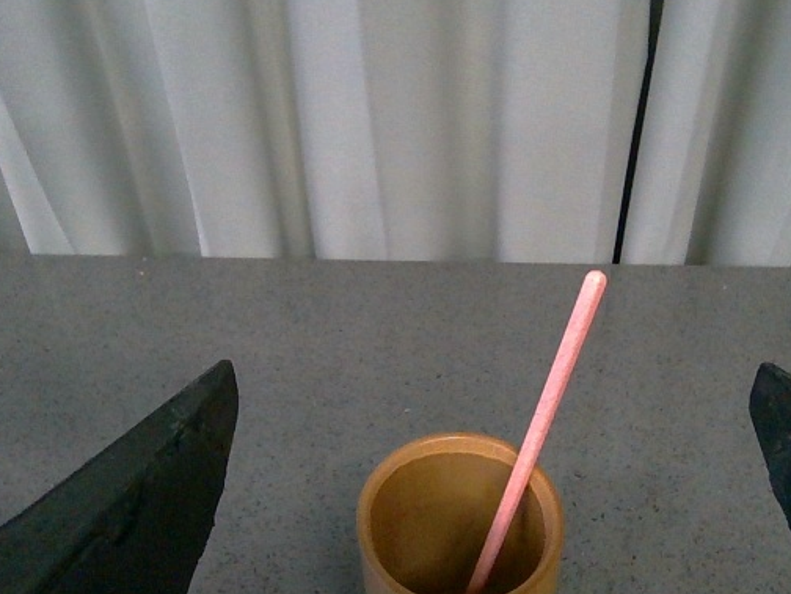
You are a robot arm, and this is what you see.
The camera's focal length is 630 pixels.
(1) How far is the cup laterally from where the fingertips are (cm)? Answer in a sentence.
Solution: I need to move sideways to line up with the cup, and the move is 0.7 centimeters to the left.
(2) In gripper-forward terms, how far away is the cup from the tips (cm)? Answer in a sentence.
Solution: Along the gripper's pointing direction, the cup lies ahead of the fingertips by 11.7 centimeters.
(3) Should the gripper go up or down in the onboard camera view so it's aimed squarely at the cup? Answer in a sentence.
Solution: For pointing at the cup, the required shift in the wrist image is down.
